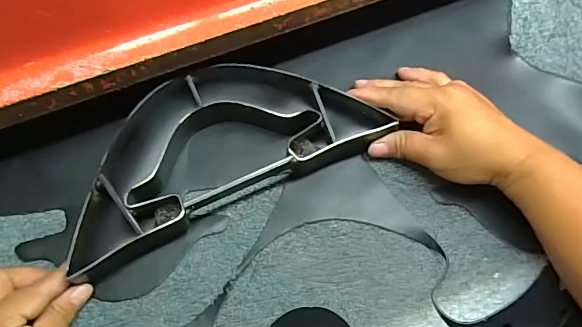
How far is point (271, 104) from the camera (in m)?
0.356
